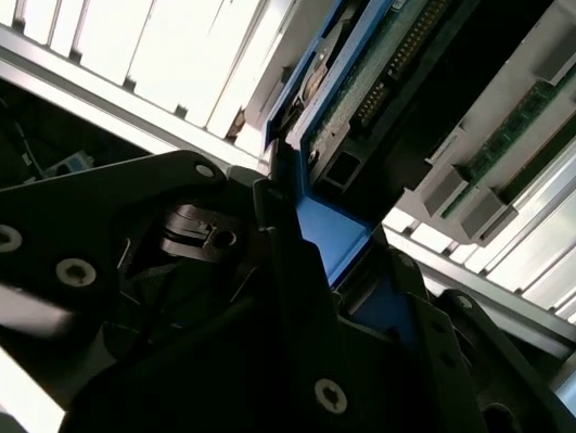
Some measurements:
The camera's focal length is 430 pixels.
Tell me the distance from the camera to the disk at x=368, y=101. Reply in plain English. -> Seen from the camera, the disk at x=368, y=101 lies at a depth of 121 mm.
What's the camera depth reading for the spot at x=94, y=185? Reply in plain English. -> From the viewpoint of this photo, the spot at x=94, y=185 is 86 mm away.
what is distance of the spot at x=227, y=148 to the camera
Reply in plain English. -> The camera's distance to the spot at x=227, y=148 comes out to 321 mm.
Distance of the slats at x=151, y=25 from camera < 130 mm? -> no
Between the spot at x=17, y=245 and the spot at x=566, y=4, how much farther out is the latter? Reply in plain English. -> The front-to-back separation from the spot at x=17, y=245 back to the spot at x=566, y=4 is 195 mm.
